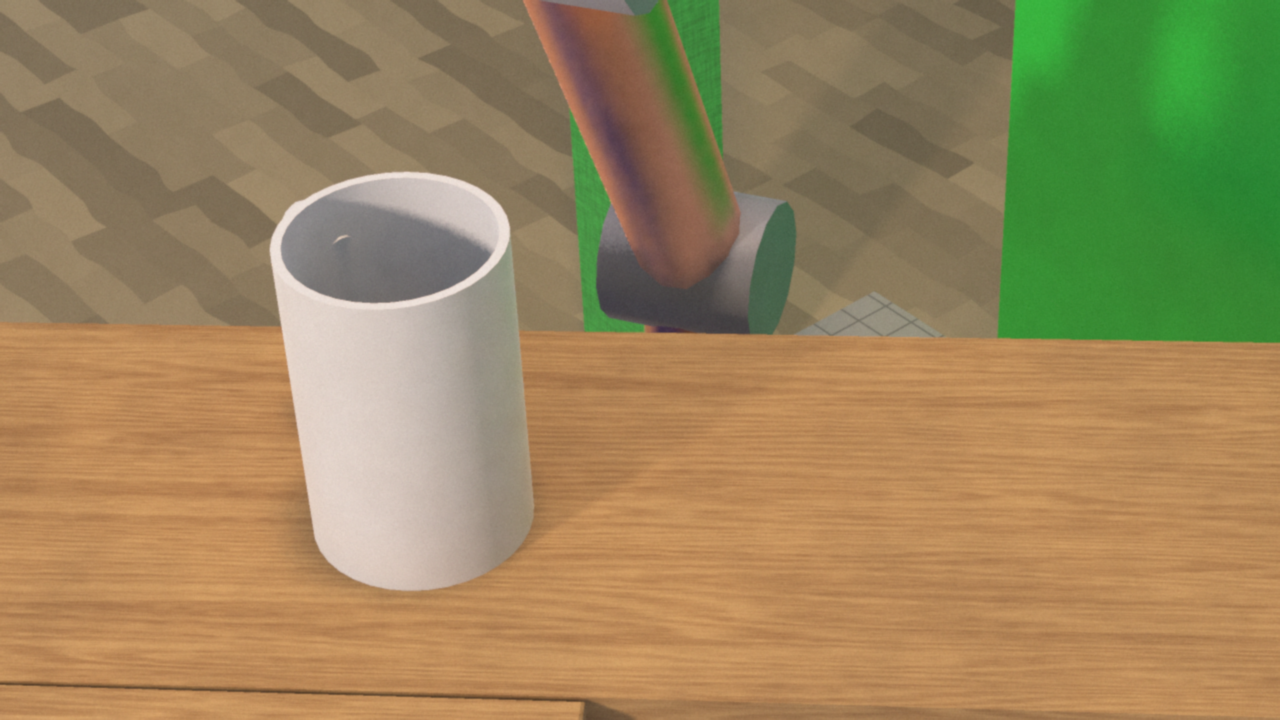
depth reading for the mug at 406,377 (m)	0.739
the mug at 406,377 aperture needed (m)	0.068
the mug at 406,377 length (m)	0.127
